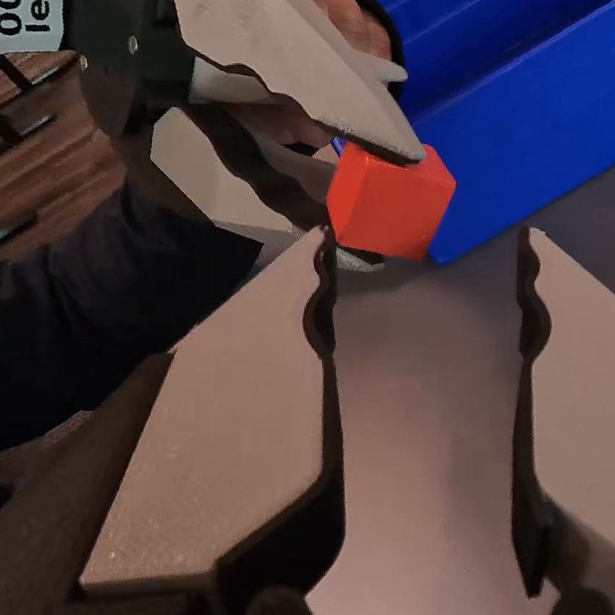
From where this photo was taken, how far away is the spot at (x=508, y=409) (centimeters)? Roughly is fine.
About 27 centimeters
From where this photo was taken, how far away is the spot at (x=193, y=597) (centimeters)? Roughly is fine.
About 7 centimeters
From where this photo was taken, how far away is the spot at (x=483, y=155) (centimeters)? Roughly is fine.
About 29 centimeters
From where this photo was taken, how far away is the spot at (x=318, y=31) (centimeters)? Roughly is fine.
About 15 centimeters
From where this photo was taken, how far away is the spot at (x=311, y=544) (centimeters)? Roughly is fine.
About 7 centimeters
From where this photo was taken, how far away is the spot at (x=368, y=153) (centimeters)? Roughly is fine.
About 14 centimeters
